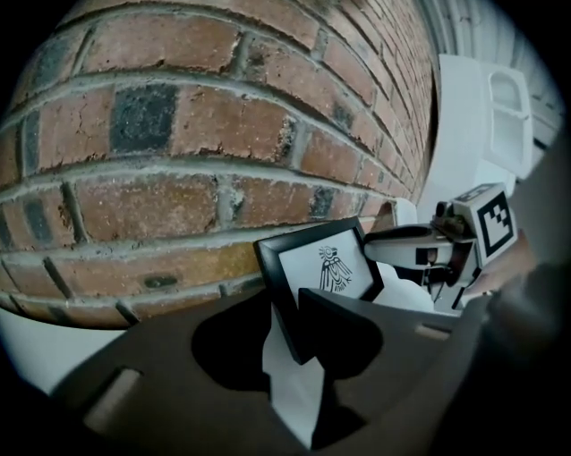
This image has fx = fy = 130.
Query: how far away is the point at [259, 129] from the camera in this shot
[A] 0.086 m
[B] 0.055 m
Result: A
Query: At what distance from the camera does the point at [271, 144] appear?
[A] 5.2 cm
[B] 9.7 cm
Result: B
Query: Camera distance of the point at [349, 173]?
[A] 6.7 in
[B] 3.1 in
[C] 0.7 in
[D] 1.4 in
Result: A
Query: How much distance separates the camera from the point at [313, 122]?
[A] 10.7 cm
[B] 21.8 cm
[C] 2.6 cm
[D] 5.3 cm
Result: A
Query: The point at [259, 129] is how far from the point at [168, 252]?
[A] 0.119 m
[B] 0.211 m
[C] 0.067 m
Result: A
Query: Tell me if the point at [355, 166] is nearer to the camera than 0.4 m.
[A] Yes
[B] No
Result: A
